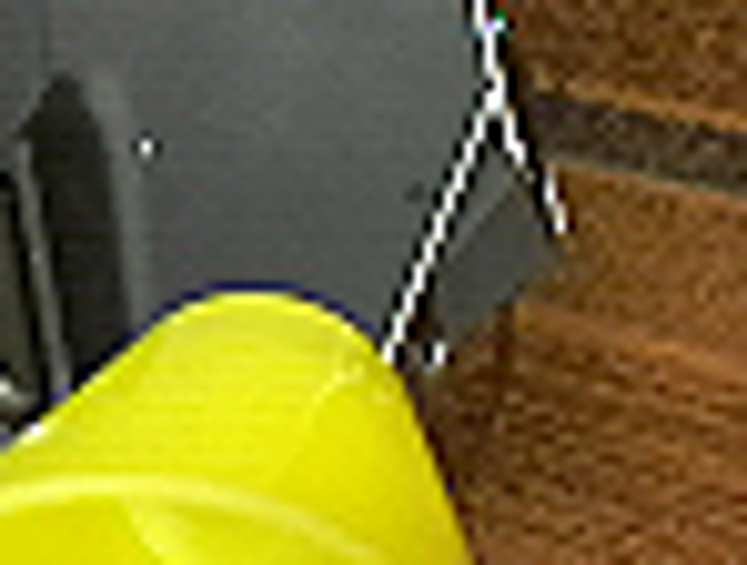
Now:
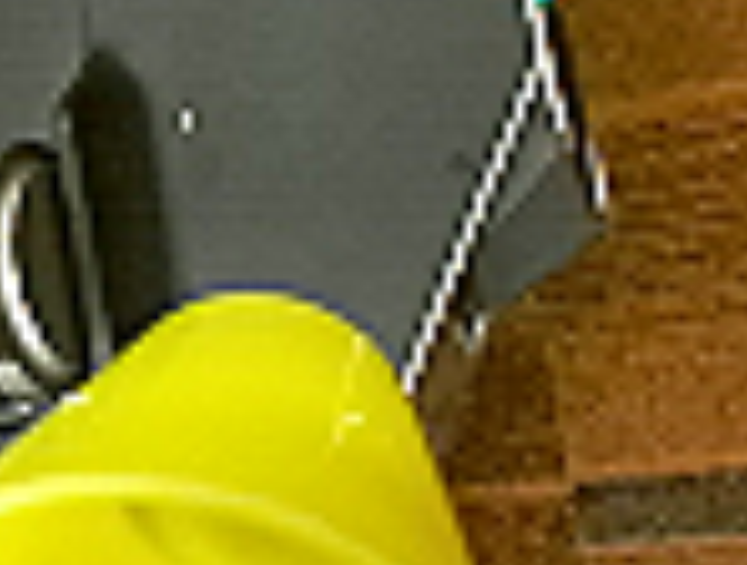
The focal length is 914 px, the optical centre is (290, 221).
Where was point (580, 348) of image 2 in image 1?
hidden
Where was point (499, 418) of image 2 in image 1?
hidden
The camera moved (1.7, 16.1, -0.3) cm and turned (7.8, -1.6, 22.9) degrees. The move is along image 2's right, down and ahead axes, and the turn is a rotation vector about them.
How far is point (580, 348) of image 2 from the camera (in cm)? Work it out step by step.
Same point in image 1: hidden, so can't triangulate
Depth ≈ 68.3 cm
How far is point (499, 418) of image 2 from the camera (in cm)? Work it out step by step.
Same point in image 1: hidden, so can't triangulate
Depth ≈ 70.0 cm
